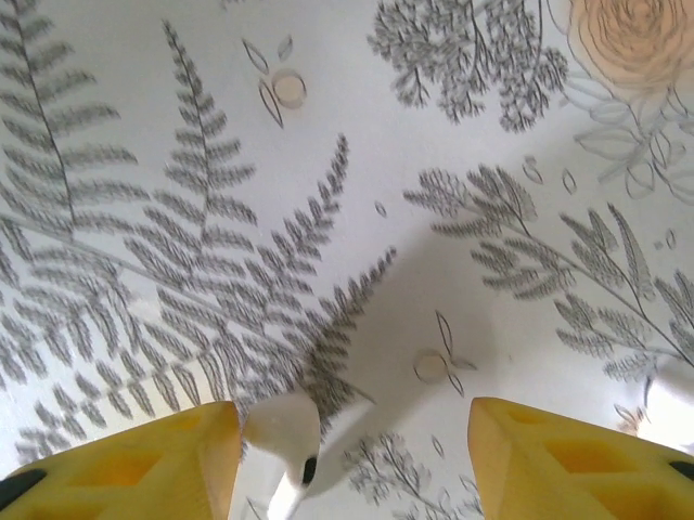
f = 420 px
What is the depth value of the point at (408, 281)?
Options: 10.2 cm | 6.2 cm

10.2 cm

I need to know which of the point at (420, 501) and the point at (54, 46) is farther from the camera.
Options: the point at (420, 501) | the point at (54, 46)

the point at (420, 501)

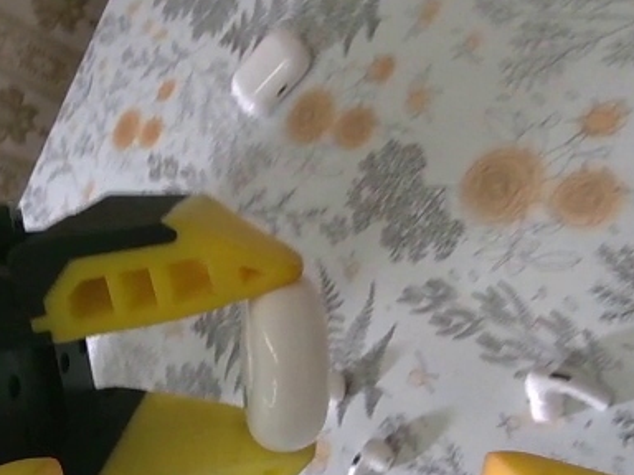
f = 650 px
What is the depth value of the point at (524, 243)?
Options: 31.2 cm | 136.0 cm | 65.1 cm | 283.9 cm

31.2 cm

I need to know which of the point at (619, 320) and the point at (388, 136) is farther from the camera.
Options: the point at (388, 136) | the point at (619, 320)

the point at (388, 136)

